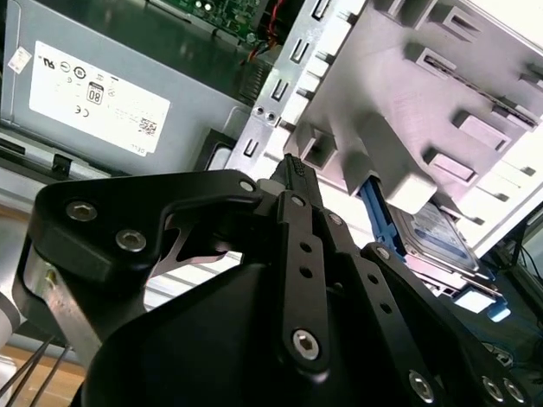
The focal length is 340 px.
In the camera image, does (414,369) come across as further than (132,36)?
No

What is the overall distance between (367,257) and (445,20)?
0.862ft

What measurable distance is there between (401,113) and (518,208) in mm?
207

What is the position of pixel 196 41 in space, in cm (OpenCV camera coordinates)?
(-5.9, -12.8, 26.7)

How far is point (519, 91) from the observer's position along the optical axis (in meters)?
0.333

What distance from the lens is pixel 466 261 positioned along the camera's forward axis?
295 mm

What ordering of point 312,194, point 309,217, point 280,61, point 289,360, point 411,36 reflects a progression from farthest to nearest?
point 411,36, point 280,61, point 312,194, point 309,217, point 289,360

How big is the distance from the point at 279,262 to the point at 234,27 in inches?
10.96

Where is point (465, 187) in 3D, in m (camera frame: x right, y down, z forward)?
(0.225, -0.018, 0.395)

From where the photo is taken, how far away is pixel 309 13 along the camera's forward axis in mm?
161

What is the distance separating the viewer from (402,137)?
36.4 cm

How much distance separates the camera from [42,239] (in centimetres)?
7.4

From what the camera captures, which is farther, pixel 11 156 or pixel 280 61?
pixel 11 156

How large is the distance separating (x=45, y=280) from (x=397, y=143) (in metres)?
0.273

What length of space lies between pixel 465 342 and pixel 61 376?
1058mm

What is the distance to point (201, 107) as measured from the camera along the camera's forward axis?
202 mm

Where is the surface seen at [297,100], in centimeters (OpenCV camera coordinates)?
(2.6, -10.7, 35.4)

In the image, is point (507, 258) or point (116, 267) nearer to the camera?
point (116, 267)

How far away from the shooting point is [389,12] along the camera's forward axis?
271 mm

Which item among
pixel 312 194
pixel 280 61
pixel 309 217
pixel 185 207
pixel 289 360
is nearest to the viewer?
pixel 289 360

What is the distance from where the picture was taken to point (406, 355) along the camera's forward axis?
0.073 meters

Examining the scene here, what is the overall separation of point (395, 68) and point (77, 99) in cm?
27.5

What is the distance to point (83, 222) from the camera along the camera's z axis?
0.247 ft
